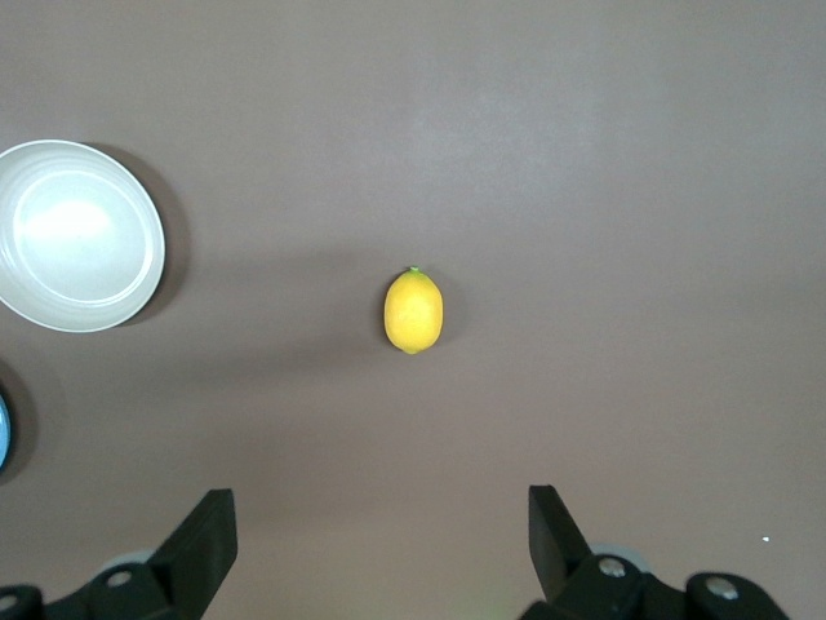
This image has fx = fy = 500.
Am I to the right of the lemon, meaning I should slide left?
no
up or down in the picture so the gripper points at the lemon
Reply in plain English.
Nudge it up.
Measured only along the gripper's pointing direction, how far away from the fingertips is the lemon? I need it in m. Reply in plain English.
I'd say 0.347 meters.
